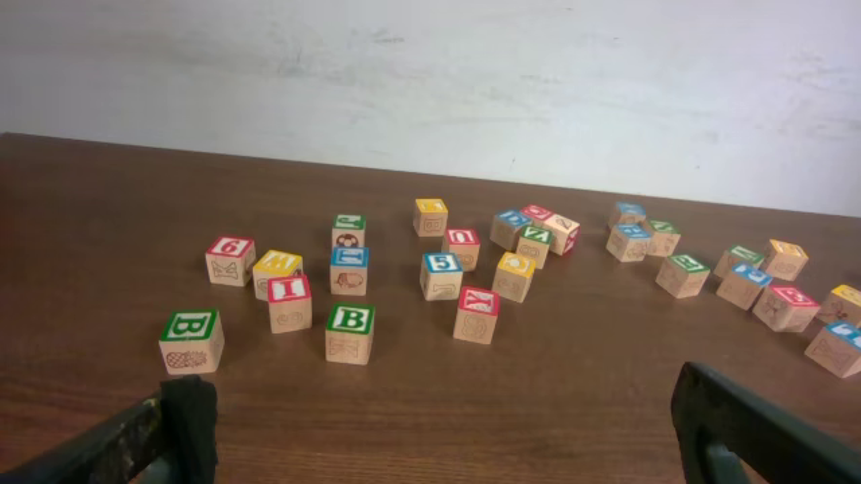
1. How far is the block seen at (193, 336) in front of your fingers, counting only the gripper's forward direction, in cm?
15.2 cm
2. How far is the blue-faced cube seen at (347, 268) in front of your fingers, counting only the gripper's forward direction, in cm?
24.4 cm
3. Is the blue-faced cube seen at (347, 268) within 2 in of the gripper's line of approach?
no
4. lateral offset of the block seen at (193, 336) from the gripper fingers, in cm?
15.2 cm to the left
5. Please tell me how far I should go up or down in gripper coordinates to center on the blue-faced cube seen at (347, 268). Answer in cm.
10.5 cm down
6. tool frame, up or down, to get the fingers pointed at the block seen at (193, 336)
down
